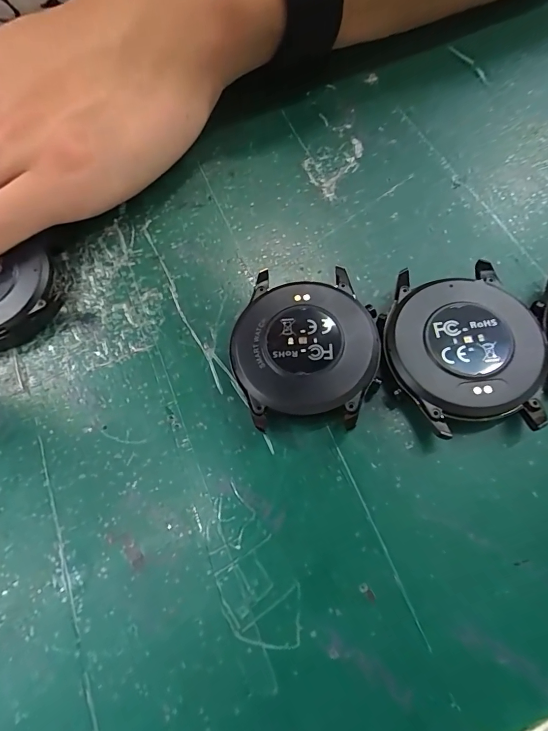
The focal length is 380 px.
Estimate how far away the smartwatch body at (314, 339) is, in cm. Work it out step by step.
Edges: (263, 270), (263, 431)
Actual size ≈ 5.0 cm
Size in the image = 431 − 270 = 161 px
Depth = focal length × actual size / size in the image = 380 × 5.0 / 161 = 11.8 cm
